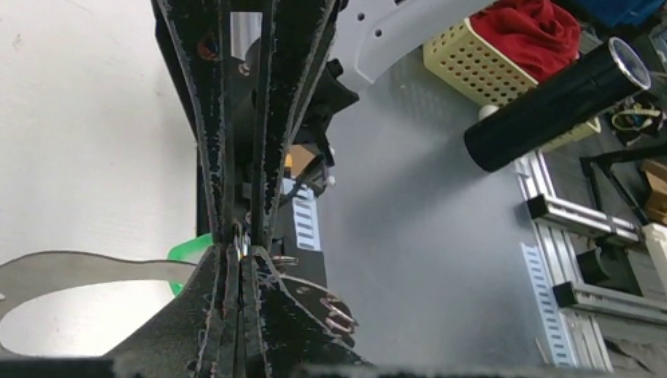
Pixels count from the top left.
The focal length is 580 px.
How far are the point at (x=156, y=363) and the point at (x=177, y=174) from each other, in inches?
A string stretched from the point at (x=156, y=363) to the point at (x=177, y=174) would measure 17.3 inches.
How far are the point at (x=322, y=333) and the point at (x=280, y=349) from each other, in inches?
A string stretched from the point at (x=322, y=333) to the point at (x=280, y=349) would measure 0.4 inches.
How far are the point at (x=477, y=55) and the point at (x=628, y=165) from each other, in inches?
A string stretched from the point at (x=477, y=55) to the point at (x=628, y=165) would measure 113.8 inches.
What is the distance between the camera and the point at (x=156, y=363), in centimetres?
The distance between the lens and the point at (x=156, y=363) is 7.3 centimetres.
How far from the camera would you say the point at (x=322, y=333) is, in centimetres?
In camera coordinates, the point at (x=322, y=333) has a depth of 8.9 centimetres.
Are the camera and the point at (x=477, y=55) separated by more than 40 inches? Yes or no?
no
